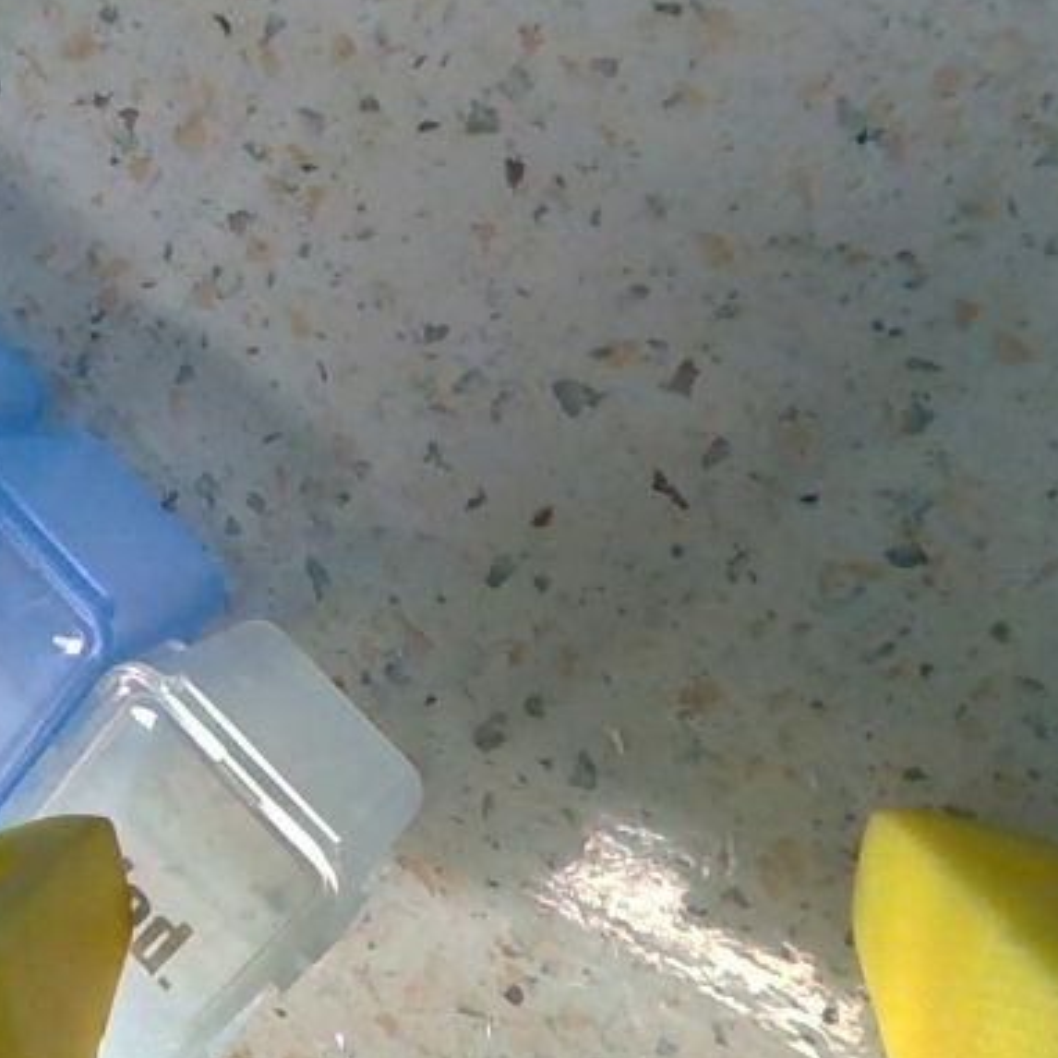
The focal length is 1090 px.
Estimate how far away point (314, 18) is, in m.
0.10
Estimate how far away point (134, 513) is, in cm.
10.9
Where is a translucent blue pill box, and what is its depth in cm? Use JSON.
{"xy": [15, 563], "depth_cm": 9.7}
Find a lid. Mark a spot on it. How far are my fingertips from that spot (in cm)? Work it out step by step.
Where the fingertips would meet: pixel (488, 868), depth ~ 9.3 cm
Lid: pixel (256, 799), depth ~ 9.5 cm
Forward = object depth - fingertip depth = 9.5 - 9.3 = 0.2 cm
Right of the fingertips ~ -2.0 cm
Down from the fingertips ~ -0.5 cm
Distance = sqrt(forward**2 + right**2 + down**2) = sqrt(0.2**2 + (-2.0)**2 + (-0.5)**2) = 2.1 cm
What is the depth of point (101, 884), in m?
0.09
